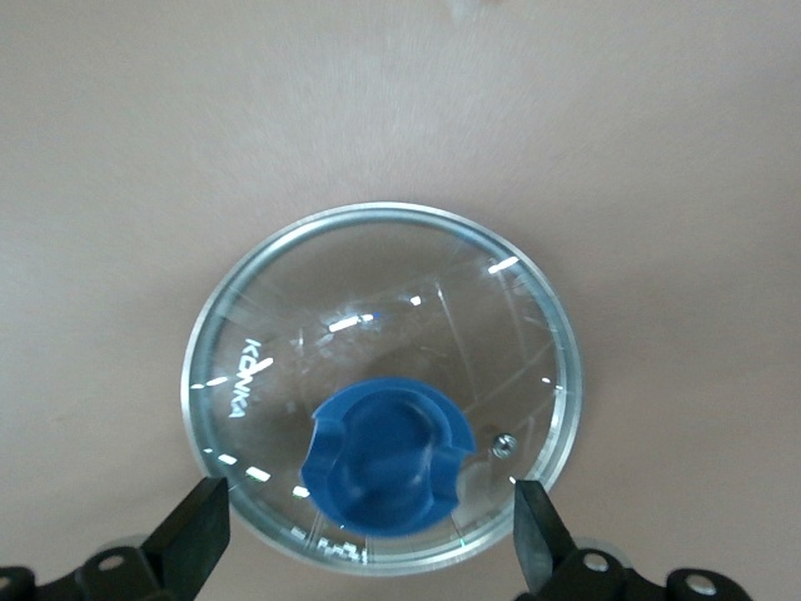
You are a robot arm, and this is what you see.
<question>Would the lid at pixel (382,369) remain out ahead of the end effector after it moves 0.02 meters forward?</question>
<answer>Yes</answer>
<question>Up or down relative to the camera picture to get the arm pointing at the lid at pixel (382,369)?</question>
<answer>Up in the wrist-cam view.</answer>
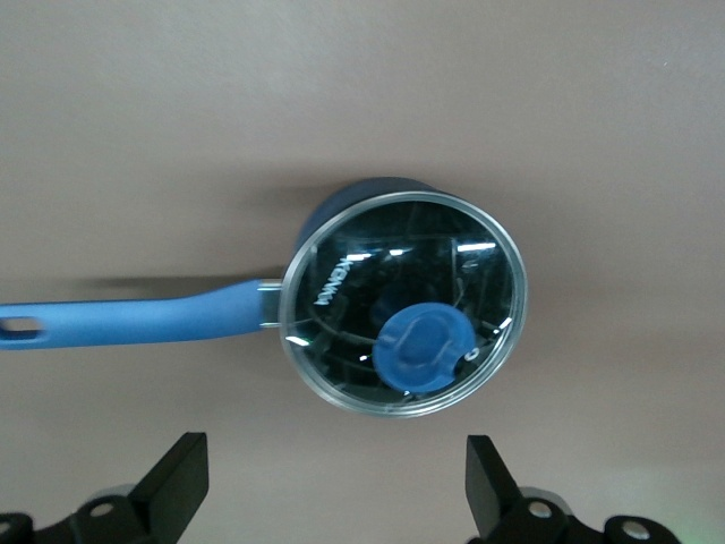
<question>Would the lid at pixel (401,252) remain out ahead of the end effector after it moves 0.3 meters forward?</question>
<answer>No</answer>
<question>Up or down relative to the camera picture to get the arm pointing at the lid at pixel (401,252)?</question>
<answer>Up in the wrist-cam view.</answer>
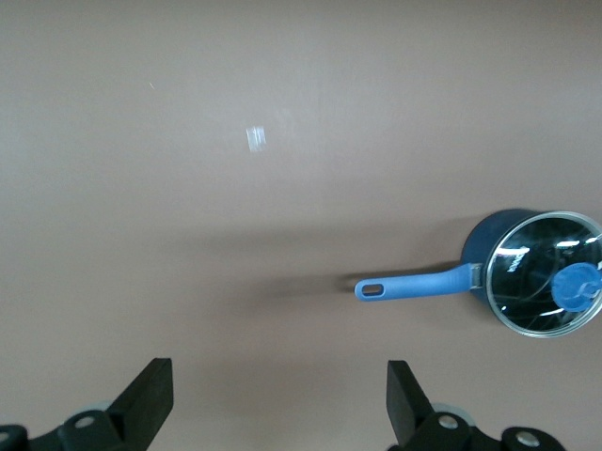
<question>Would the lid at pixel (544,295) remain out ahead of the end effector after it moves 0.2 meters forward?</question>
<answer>Yes</answer>
